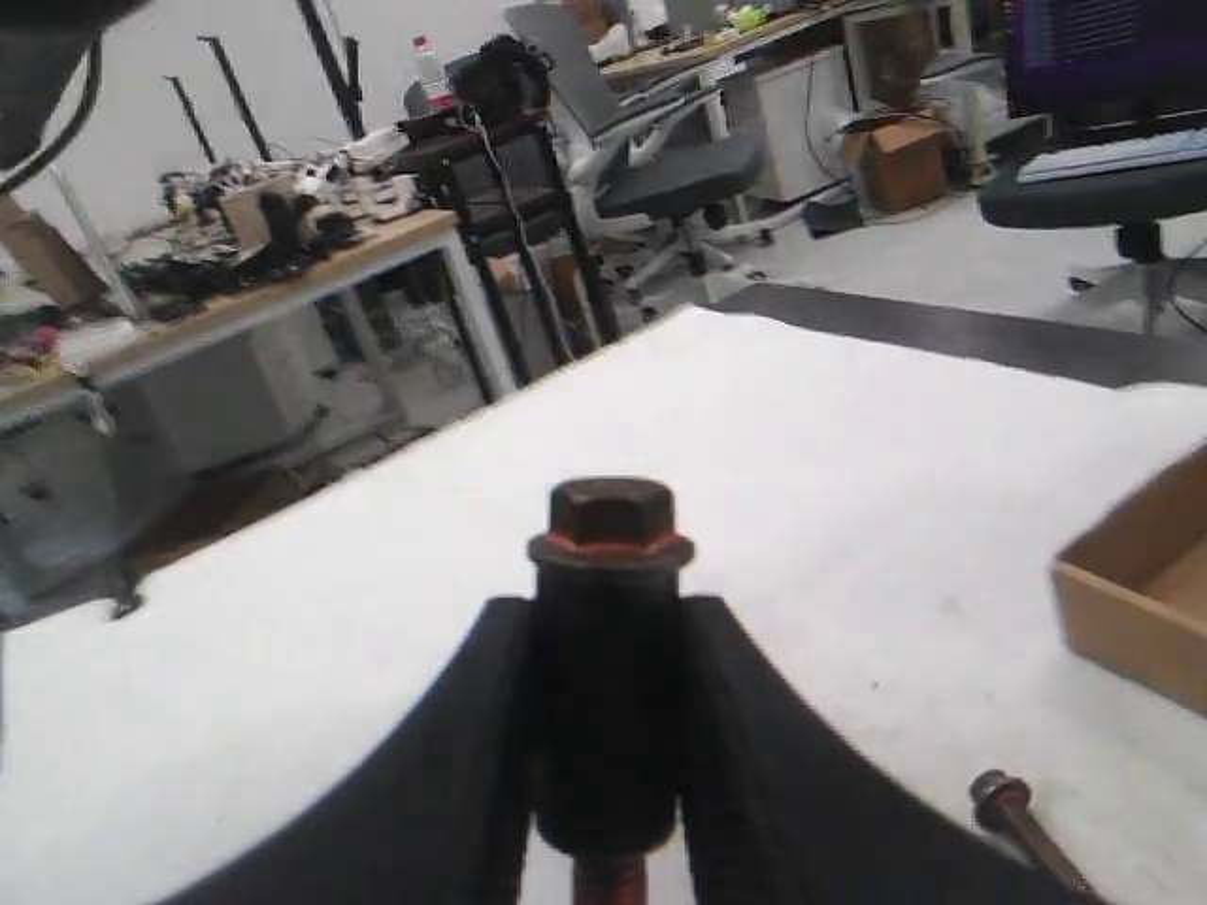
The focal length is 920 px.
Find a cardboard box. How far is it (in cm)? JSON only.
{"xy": [898, 155], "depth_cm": 310.8}
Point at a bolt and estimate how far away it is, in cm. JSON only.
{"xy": [1000, 796], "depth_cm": 29.6}
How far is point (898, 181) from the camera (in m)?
3.143
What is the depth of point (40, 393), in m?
1.542
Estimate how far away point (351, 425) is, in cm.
300.1
